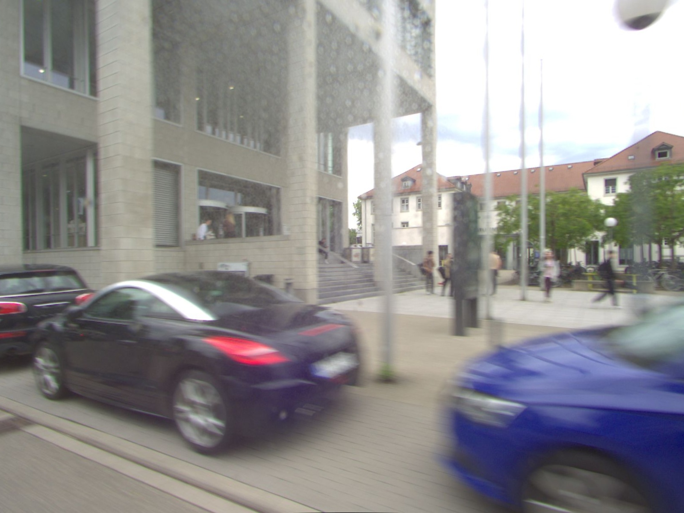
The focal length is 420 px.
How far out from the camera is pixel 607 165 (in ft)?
164

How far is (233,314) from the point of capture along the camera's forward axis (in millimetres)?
3708

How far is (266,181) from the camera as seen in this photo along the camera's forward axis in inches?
737

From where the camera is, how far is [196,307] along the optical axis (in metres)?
3.72

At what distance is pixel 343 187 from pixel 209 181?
29.0 feet

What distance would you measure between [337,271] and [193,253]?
18.3ft

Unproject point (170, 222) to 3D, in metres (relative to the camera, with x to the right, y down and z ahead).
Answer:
(-6.05, -1.14, 14.86)

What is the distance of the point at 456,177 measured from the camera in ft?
210

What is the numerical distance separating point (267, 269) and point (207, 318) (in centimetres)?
945

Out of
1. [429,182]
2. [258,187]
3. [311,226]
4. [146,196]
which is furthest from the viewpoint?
[429,182]

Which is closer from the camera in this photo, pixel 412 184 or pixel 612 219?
pixel 612 219

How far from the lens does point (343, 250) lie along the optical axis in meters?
24.2

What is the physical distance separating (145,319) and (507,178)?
75.3 meters

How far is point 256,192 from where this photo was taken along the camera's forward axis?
2028 cm

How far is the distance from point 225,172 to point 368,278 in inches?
279

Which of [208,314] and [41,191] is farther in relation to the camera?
[41,191]

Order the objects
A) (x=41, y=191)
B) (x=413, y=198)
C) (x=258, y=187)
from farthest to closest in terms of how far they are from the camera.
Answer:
(x=413, y=198) > (x=258, y=187) > (x=41, y=191)

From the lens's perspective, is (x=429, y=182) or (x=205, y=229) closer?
(x=205, y=229)

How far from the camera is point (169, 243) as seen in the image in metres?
14.9

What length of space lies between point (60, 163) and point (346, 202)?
45.8 feet

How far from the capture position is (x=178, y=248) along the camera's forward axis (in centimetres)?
1479

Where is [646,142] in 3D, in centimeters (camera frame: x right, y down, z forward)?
(273, -98, 376)

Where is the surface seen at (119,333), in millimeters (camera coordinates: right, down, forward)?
(-2060, 682, 3887)
